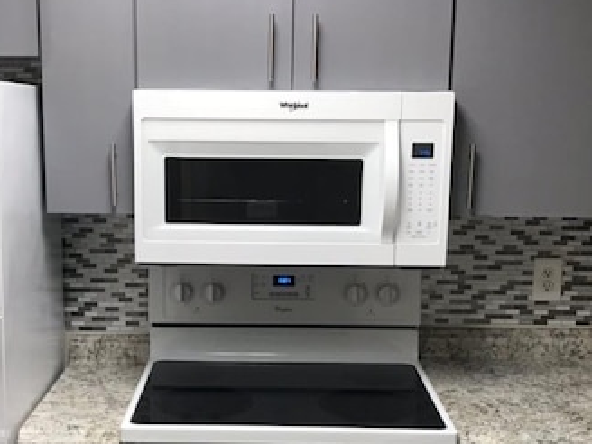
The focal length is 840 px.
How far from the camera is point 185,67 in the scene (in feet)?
6.54

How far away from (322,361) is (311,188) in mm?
539

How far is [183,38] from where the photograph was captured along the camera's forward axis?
1.99 m

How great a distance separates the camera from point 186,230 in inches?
77.4

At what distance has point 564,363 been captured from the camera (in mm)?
2384

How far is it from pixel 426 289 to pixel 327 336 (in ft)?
1.07

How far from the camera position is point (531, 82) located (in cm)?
202

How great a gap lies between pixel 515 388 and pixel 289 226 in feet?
2.39

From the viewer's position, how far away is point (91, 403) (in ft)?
6.57

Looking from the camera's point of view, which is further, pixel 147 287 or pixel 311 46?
pixel 147 287

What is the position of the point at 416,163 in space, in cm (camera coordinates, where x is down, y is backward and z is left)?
(-13, -196, -27)

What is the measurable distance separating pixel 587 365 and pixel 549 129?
0.74 m

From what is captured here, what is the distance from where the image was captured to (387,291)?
2.28 meters

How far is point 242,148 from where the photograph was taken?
1956 mm

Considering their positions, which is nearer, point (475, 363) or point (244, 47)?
point (244, 47)

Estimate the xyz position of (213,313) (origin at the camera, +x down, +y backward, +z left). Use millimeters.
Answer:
(249, -2269, 224)

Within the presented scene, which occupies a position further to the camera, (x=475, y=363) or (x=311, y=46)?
(x=475, y=363)

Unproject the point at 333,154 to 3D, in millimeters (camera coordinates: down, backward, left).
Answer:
(-153, -1959, -84)

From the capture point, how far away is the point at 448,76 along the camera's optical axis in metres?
2.02

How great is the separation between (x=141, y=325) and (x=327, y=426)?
0.77 meters

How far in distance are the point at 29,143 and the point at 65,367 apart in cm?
69
